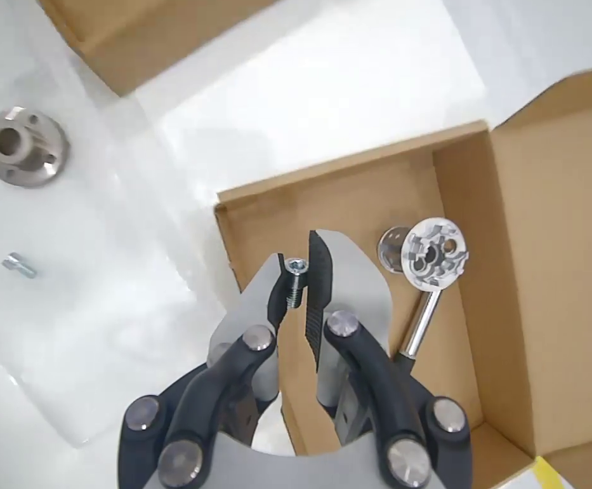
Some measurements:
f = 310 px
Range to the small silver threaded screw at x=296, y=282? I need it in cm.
around 12 centimeters

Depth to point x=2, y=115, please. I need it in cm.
around 22 centimeters

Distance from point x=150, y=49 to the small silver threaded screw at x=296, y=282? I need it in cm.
around 19 centimeters

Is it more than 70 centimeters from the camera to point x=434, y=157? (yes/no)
no

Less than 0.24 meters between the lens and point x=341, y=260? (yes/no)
yes

